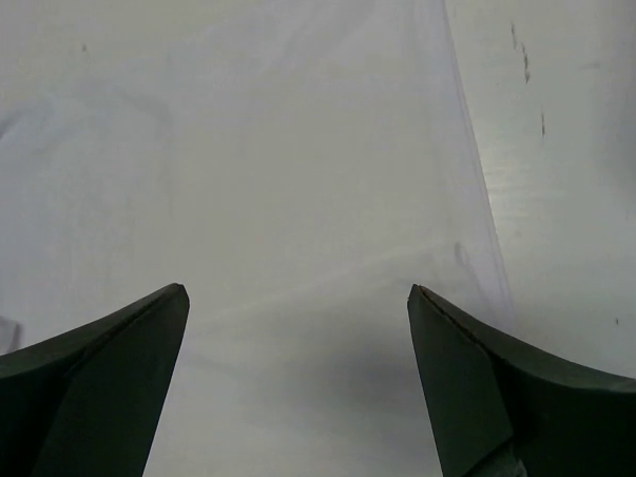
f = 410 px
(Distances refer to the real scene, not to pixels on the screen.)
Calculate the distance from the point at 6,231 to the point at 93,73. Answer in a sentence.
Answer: The distance separating the point at 6,231 and the point at 93,73 is roughly 15 cm.
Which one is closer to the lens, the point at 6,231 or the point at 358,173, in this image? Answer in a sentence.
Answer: Between the point at 6,231 and the point at 358,173, the one more in the foreground is the point at 358,173.
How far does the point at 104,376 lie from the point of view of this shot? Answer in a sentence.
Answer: The point at 104,376 has a depth from the camera of 9 cm.
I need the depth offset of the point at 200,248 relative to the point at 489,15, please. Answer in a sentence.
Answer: Relative to the point at 489,15, the point at 200,248 is further back by 5 cm.
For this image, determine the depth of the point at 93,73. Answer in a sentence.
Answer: The distance from the camera to the point at 93,73 is 32 cm.
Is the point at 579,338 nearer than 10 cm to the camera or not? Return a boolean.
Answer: false
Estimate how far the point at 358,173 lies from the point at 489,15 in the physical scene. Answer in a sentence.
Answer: Going straight from the point at 489,15 to the point at 358,173 covers 12 cm.
